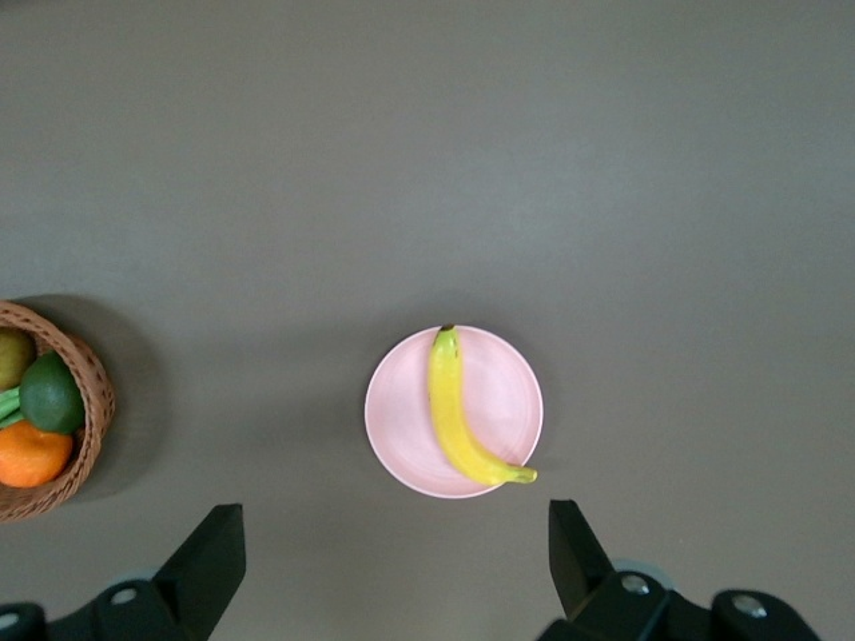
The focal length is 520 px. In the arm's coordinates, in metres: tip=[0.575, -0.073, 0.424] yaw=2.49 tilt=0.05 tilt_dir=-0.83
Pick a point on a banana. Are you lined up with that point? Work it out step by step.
Banana: pixel (468, 454)
Going straight down, the gripper lands at: (437, 337)
Error right in the picture ≈ 0.032 m
Error up in the picture ≈ -0.130 m
Picture right, in the arm's axes = (cos(yaw), sin(yaw)) = (cos(2.49), sin(2.49)) = (-0.795, 0.606)
Picture up, in the arm's axes = (-sin(yaw), cos(yaw)) = (-0.606, -0.795)
Move = error right × picture right + error up × picture up = 0.032 × (-0.795, 0.606) + (-0.130) × (-0.606, -0.795) = (0.053, 0.123) m
New position = tip + move = (0.575, -0.073) + (0.053, 0.123) = (0.628, 0.050) m
Length of the move = √(0.053² + 0.123²) = 0.134 m
Lined up (within 0.02 m)? 0.134 ≥ 0.02, so no
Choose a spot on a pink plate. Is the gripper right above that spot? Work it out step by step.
Pink plate: pixel (502, 401)
Going straight down, the gripper lands at: (437, 337)
Error right in the picture ≈ 0.073 m
Error up in the picture ≈ -0.075 m
Picture right, in the arm's axes = (cos(yaw), sin(yaw)) = (cos(2.49), sin(2.49)) = (-0.795, 0.606)
Picture up, in the arm's axes = (-sin(yaw), cos(yaw)) = (-0.606, -0.795)
Move = error right × picture right + error up × picture up = 0.073 × (-0.795, 0.606) + (-0.075) × (-0.606, -0.795) = (-0.013, 0.104) m
New position = tip + move = (0.575, -0.073) + (-0.013, 0.104) = (0.562, 0.031) m
Length of the move = √((-0.013)² + 0.104²) = 0.105 m
Lined up (within 0.02 m)? 0.105 ≥ 0.02, so no
